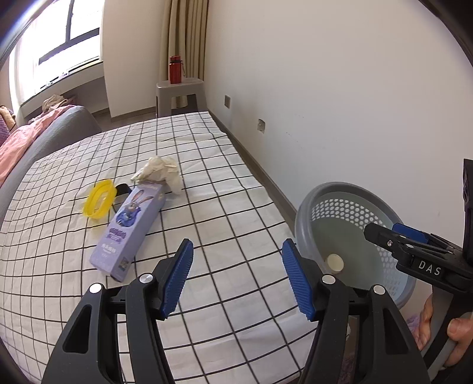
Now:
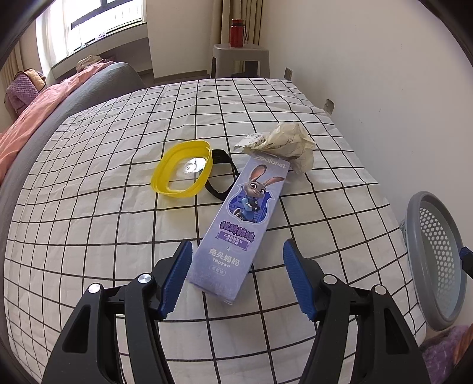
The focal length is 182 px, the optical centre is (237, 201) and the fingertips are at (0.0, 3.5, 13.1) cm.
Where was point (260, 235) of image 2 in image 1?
[129, 234]
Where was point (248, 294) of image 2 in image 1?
[130, 276]
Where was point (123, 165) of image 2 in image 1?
[70, 200]
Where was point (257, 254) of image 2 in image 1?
[137, 250]
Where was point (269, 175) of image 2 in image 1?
[144, 196]
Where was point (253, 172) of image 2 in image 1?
[134, 195]
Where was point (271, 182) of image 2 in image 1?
[144, 201]
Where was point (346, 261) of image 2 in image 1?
[209, 255]
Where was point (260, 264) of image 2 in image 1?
[139, 257]
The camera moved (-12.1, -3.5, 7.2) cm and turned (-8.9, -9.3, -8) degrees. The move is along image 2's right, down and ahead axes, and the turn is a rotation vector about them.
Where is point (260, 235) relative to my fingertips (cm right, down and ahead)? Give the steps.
In image 1: (129, 234)
Lens distortion: too large to triangulate
Depth by eye ≈ 14.3 cm
Right of the camera = (x - centre x) × depth / focal length = (260 - 237) × 14.3 / 182 = 1.8 cm
Down from the camera = (y - centre y) × depth / focal length = (235 - 201) × 14.3 / 182 = 2.7 cm
From the fingertips = (right, down, depth) - fingertips = (1.8, 2.7, 14.3) - (0.0, 3.5, 13.1) = (1.8, -0.8, 1.2) cm
Would closing now pinch that exact spot? maybe
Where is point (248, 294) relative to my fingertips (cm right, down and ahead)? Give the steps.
In image 1: (130, 276)
Lens distortion: too large to triangulate
Depth by eye ≈ 14.5 cm
Right of the camera ≈ 1.0 cm
Down from the camera ≈ 8.2 cm
From the fingertips = (right, down, depth) - fingertips = (1.0, 8.2, 14.5) - (0.0, 3.5, 13.1) = (1.0, 4.7, 1.4) cm
Would closing now pinch that exact spot? no
